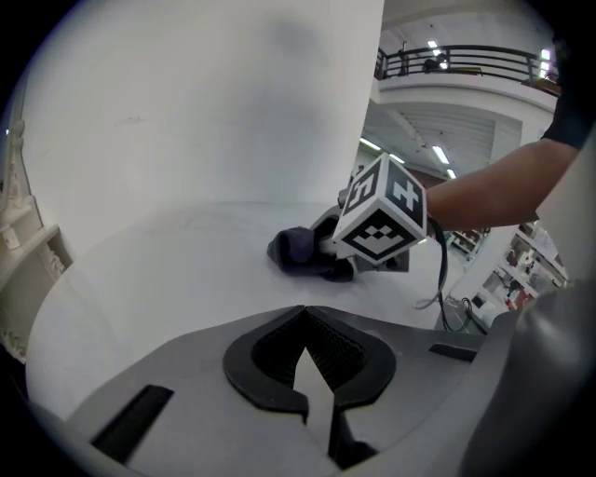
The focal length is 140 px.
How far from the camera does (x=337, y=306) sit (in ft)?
0.61

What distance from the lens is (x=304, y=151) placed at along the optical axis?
17.51 inches

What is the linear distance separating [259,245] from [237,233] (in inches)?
2.50

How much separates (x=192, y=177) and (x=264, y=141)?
9.46 inches

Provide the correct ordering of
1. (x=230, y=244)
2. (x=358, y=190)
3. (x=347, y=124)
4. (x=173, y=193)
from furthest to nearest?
(x=347, y=124), (x=173, y=193), (x=230, y=244), (x=358, y=190)

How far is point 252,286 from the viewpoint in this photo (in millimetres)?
188

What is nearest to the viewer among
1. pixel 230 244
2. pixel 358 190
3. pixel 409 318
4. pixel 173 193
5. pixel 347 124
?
pixel 358 190

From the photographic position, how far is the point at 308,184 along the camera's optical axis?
0.52 meters

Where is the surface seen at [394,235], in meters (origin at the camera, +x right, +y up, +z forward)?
(0.084, 0.002, 0.115)

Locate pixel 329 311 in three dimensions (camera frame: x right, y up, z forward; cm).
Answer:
(2.0, -5.4, 9.4)

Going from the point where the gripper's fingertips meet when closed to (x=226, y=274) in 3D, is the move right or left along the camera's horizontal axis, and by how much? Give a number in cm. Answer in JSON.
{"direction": "left", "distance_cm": 12.1}

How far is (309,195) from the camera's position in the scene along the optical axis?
546 millimetres

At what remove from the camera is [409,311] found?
191mm

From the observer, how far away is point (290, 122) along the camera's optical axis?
0.37 metres

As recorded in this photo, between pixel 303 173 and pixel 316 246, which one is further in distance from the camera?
pixel 303 173

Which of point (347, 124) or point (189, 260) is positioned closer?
point (189, 260)

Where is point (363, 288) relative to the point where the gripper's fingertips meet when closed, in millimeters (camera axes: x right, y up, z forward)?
(99, -34, 113)

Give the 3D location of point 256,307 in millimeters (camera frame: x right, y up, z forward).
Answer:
(-57, -89, 162)

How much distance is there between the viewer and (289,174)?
0.47 metres

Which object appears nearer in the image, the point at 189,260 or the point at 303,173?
the point at 189,260

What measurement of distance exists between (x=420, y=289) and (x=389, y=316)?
0.443ft

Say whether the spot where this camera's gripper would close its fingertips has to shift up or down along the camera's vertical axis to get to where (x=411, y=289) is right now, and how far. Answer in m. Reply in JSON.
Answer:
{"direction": "down", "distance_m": 0.054}

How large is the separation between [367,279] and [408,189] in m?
0.18

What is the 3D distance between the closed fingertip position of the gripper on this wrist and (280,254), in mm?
106

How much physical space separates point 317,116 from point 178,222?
529 mm

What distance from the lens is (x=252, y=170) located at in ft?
1.34

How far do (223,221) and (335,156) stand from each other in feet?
1.54
